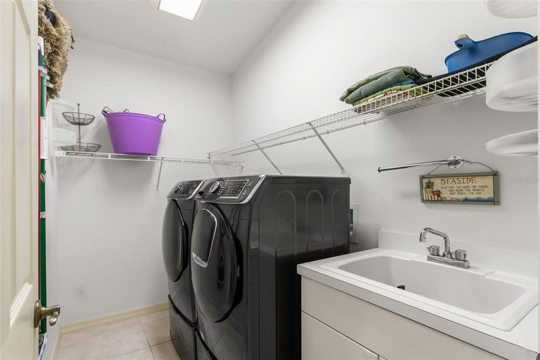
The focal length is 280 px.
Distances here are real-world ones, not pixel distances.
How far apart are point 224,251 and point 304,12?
6.56ft

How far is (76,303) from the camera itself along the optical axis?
8.16 ft

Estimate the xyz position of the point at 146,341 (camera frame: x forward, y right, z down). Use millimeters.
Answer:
(2270, -1012, 1323)

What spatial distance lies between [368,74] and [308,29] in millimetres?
781

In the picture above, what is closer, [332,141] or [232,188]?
[232,188]

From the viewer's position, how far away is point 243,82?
10.4ft

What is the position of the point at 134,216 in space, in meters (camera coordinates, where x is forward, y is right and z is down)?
(2.77, -1.35, 0.37)

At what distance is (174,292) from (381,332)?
156 centimetres

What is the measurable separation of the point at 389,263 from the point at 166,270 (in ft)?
4.99

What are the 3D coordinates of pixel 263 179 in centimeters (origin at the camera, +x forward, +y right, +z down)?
(126, -3, 0)

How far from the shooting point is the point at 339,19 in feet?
6.27

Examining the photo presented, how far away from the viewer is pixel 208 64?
3111 millimetres

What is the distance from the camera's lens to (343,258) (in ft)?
4.50

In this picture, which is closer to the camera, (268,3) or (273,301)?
(273,301)

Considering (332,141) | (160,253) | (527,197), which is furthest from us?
(160,253)

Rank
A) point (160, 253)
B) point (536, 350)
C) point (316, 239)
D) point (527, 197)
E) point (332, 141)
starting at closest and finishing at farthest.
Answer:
point (536, 350)
point (527, 197)
point (316, 239)
point (332, 141)
point (160, 253)

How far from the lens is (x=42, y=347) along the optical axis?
3.64ft

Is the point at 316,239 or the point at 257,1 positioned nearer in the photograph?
the point at 316,239

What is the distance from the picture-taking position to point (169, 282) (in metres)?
2.08

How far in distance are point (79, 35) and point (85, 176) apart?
1286 mm

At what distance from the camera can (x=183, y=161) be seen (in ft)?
9.26

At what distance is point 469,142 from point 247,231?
1.07 m

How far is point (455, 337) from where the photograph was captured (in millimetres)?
723
